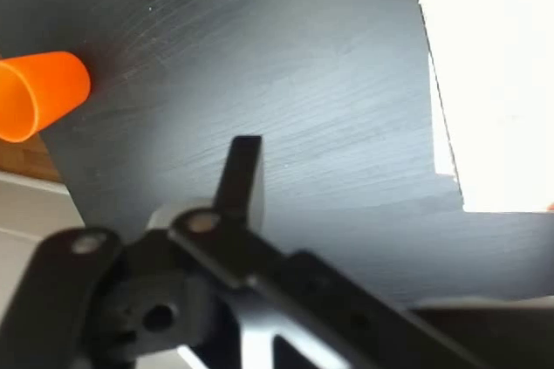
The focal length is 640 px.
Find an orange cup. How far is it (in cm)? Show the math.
Pixel: (52, 88)
Opposite edges: (26, 55), (37, 132)
Apparent size = sqrt((37 - 26)**2 + (132 - 55)**2) = 78 px
Physical size ~ 7.4 cm
Depth = focal length * physical size / apparent size = 640 * 7.4 / 78 = 60.7 cm
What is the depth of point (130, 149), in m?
0.657
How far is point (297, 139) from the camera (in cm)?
57.4
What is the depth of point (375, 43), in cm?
51.6
